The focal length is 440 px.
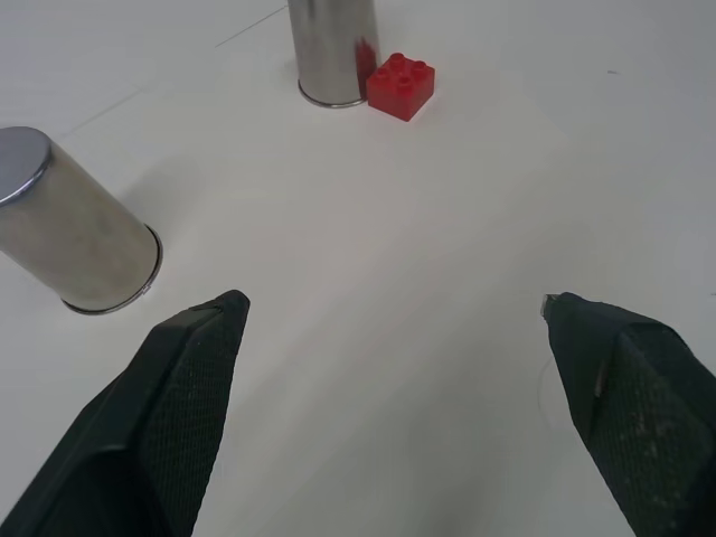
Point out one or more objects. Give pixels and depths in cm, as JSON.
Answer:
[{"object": "block", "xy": [401, 86], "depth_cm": 24.8}]

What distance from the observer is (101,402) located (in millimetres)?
62

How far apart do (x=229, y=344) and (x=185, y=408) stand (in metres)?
0.023

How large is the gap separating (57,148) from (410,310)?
16.0 cm

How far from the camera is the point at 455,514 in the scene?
0.446 ft

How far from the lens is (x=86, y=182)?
188 millimetres

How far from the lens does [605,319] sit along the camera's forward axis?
0.250 feet

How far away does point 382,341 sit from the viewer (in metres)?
0.191

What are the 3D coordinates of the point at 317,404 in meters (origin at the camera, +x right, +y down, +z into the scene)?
(-0.016, 0.054, 0.177)

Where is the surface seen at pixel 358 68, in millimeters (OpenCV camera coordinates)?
(0, -121, 264)

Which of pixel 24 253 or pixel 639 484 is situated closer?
pixel 639 484

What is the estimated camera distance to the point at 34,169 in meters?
0.167

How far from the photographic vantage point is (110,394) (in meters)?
0.062

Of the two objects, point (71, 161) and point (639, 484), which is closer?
point (639, 484)

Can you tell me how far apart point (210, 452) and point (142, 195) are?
8.31 inches

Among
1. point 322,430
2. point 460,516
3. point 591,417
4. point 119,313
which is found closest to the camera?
point 591,417

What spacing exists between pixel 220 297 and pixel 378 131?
0.186m

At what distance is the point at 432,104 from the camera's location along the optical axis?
10.24 inches
